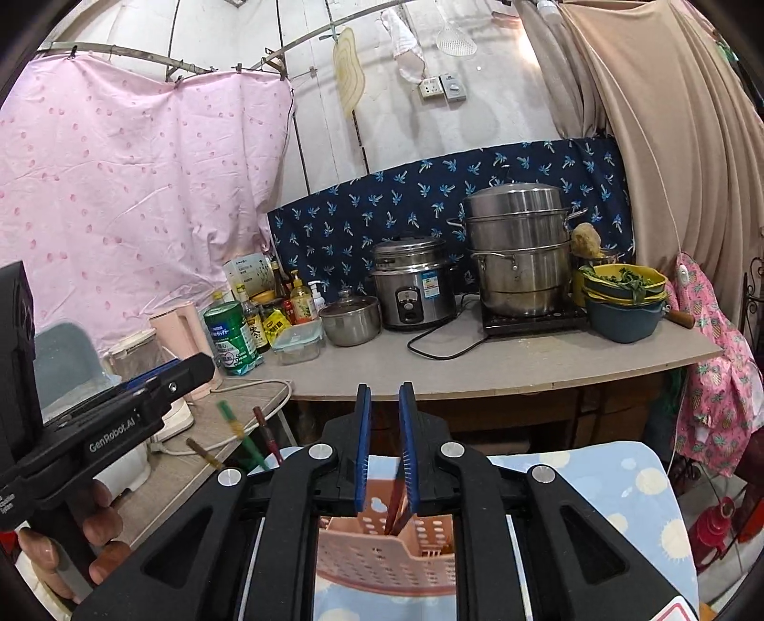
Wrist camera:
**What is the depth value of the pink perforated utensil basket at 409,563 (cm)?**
Depth: 18.9 cm.

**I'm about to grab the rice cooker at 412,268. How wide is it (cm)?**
I'd say 22.7 cm.

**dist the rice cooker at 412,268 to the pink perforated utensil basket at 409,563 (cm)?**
Estimated: 72.7 cm.

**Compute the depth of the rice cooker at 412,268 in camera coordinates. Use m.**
0.821 m, roughly.

